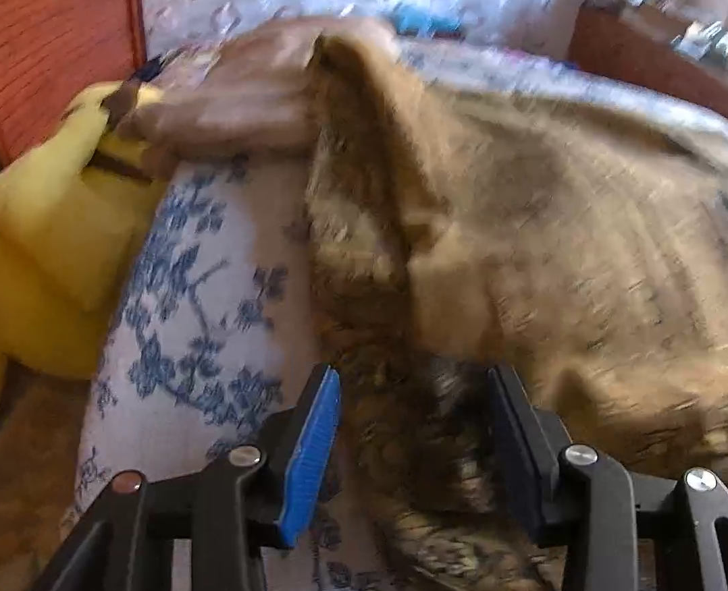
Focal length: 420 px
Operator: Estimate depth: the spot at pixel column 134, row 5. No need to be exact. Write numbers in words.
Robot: Eight hundred eleven millimetres.
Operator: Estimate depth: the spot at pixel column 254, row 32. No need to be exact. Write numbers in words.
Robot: Three hundred three millimetres.
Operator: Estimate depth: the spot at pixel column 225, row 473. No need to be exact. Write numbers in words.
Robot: Seventy-five millimetres.
